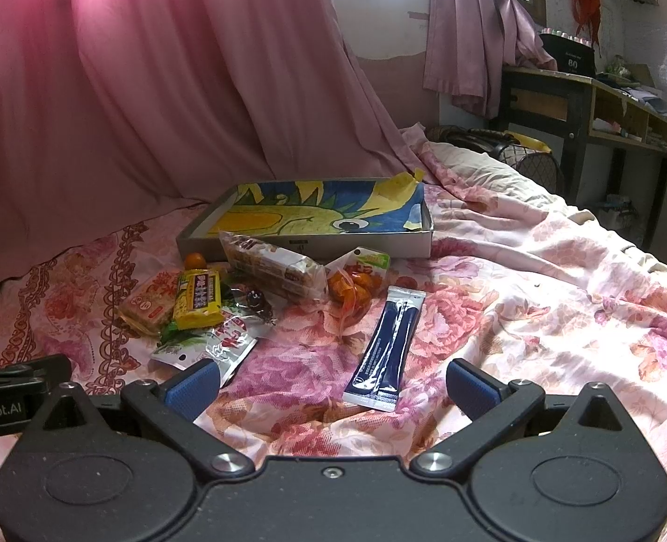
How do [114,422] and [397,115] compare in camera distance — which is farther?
[397,115]

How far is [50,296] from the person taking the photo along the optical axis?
1.281ft

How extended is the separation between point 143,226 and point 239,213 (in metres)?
0.18

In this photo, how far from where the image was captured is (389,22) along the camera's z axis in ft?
2.43

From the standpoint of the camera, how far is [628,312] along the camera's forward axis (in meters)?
0.32

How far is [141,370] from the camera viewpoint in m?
0.30

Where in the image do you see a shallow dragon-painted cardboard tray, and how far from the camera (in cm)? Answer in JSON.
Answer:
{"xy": [310, 241], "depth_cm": 42.9}

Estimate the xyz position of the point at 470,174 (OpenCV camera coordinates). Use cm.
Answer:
(26.0, -18.4, 61.3)

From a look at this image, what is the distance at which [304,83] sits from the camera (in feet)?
2.29

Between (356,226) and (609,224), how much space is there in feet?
5.20

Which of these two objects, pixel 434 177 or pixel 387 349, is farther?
pixel 434 177

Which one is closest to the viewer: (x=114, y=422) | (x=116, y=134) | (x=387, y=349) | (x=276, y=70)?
(x=114, y=422)

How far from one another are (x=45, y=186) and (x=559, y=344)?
88.7 cm

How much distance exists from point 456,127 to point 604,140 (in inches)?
17.82

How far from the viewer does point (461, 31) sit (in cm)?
73.5

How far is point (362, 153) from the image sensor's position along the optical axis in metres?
0.75

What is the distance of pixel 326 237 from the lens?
0.42m

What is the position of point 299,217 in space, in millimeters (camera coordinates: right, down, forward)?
(-57, -89, 574)
